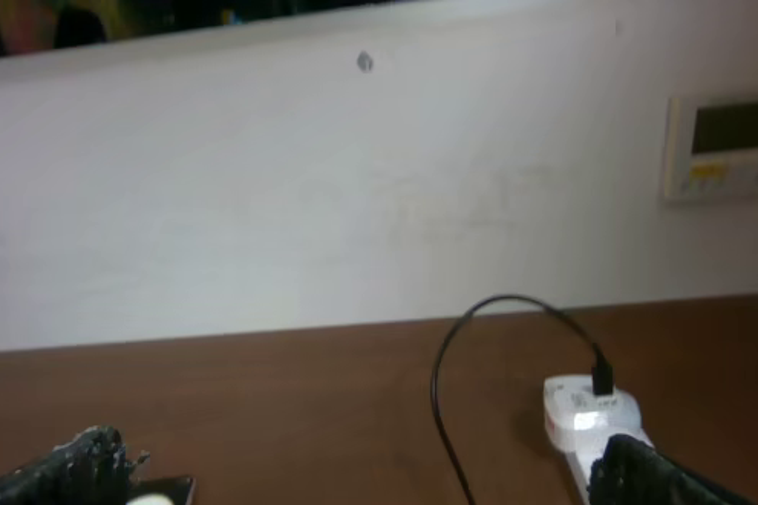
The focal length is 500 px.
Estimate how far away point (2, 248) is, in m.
0.671
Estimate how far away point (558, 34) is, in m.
0.546
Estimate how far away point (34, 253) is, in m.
0.672
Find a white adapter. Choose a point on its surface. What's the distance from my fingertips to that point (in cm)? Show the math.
Where the fingertips would meet: at (365, 456), depth: about 9.5 cm
White adapter: at (587, 418), depth: about 38.8 cm
Forward = object depth - fingertip depth = 38.8 - 9.5 = 29.3 cm
Right of the fingertips: about 17.4 cm
Down from the fingertips: about 7.9 cm
Total distance = sqrt(forward^2 + right^2 + down^2) = sqrt(29.3^2 + 17.4^2 + 7.9^2) = 35.0 cm
